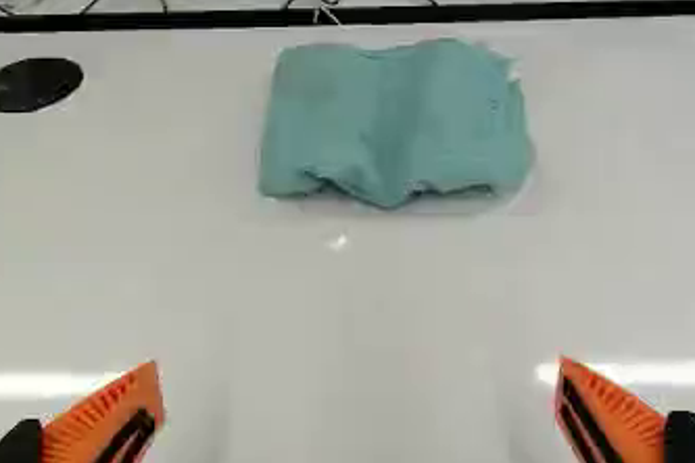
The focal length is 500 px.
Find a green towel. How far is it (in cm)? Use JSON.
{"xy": [387, 126], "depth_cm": 38.2}
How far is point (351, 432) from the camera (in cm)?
25.5
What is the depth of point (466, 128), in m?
0.374
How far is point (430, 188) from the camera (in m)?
0.350
